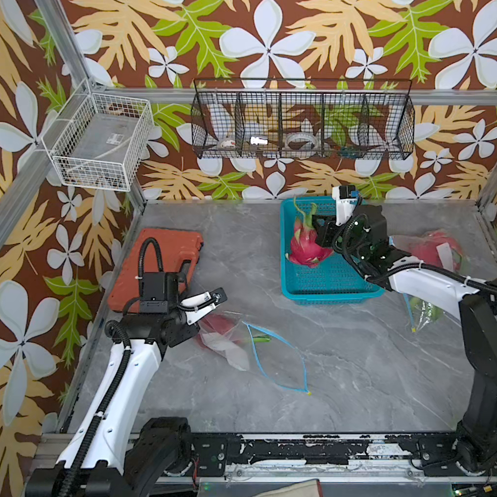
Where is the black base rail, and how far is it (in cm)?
(218, 453), 75.8 cm
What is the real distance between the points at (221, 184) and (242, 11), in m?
0.55
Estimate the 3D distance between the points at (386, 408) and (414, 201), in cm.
71.7
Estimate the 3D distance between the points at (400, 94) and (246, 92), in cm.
39.4
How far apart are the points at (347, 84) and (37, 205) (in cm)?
78.1
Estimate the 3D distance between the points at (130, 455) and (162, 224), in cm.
76.0
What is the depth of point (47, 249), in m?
0.80
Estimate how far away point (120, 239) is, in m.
1.15
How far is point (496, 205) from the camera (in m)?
1.21
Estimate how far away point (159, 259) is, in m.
0.70
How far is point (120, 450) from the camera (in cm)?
44.2
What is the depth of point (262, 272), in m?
1.05
